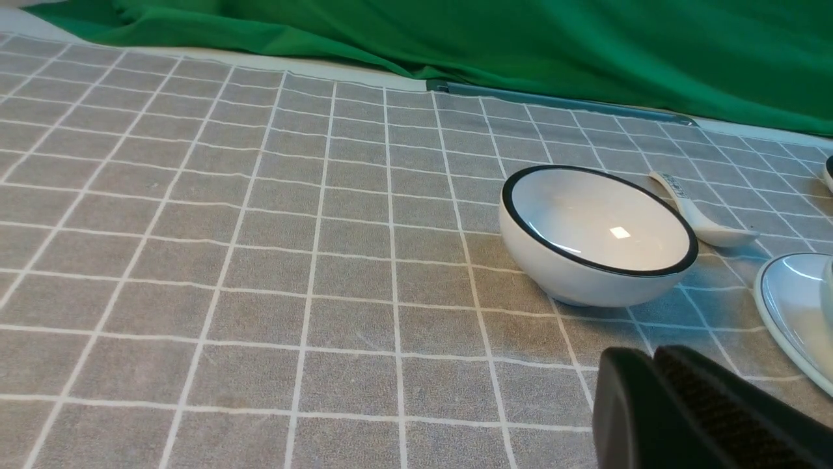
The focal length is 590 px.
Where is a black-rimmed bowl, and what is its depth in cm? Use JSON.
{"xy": [596, 235], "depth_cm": 37.6}
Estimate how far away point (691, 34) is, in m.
0.622
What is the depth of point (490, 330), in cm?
32.6
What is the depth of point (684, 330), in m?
0.356
